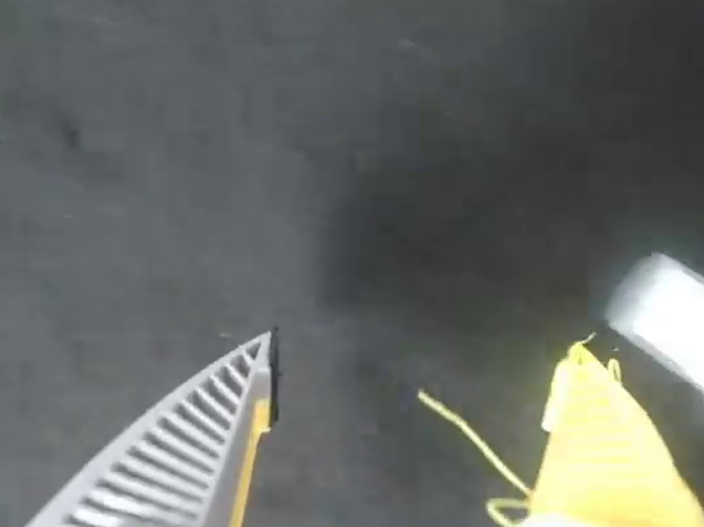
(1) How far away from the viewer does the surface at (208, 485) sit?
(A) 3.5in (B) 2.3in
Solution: (A) 3.5in
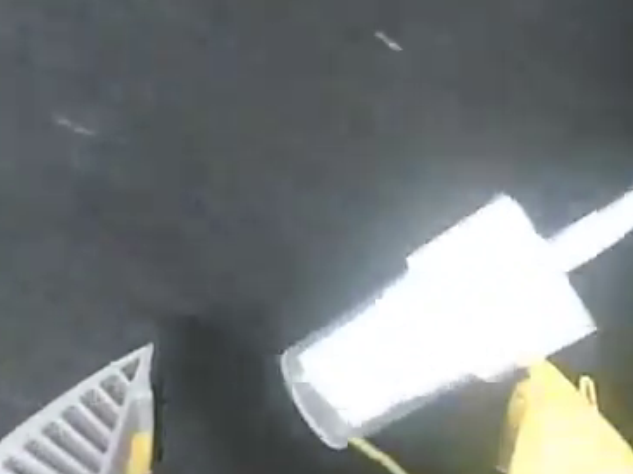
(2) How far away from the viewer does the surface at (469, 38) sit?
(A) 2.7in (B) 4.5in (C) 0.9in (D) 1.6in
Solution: (B) 4.5in
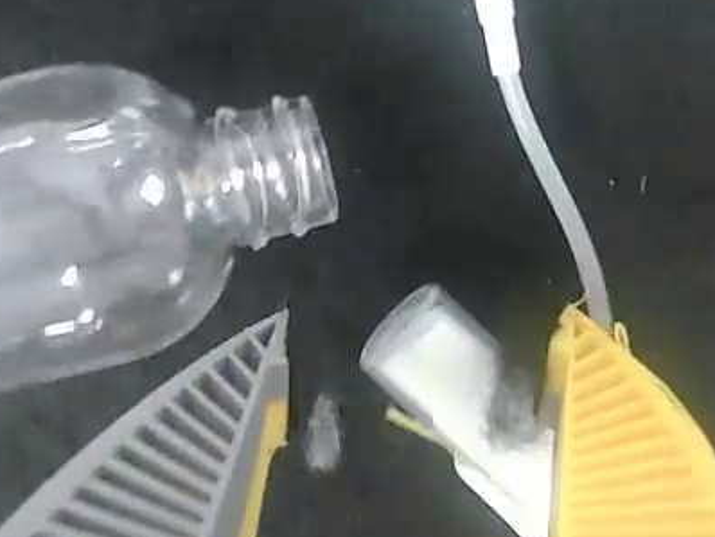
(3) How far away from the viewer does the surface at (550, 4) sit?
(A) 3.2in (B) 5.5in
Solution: (B) 5.5in
